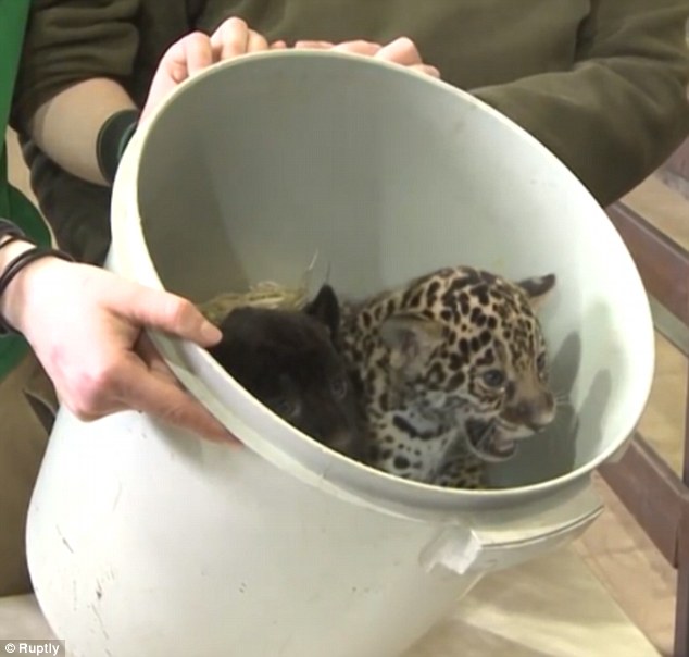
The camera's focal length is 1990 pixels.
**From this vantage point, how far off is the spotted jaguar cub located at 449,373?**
4.7 ft

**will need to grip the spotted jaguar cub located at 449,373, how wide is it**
0.5 ft

